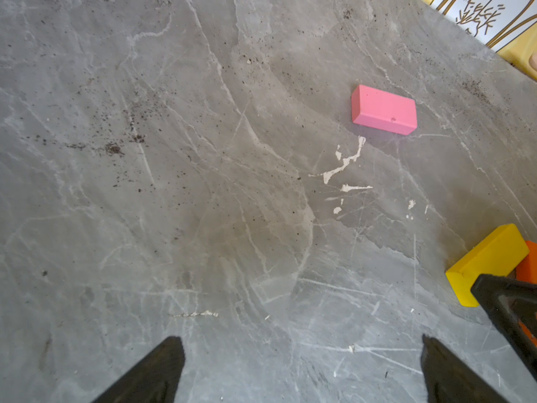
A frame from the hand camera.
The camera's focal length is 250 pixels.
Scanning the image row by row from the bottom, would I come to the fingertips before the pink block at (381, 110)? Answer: Yes.
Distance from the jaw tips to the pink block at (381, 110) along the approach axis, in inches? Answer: 6.6 in.
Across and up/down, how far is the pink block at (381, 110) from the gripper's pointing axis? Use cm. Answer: 7.4 cm right, 6.6 cm up.
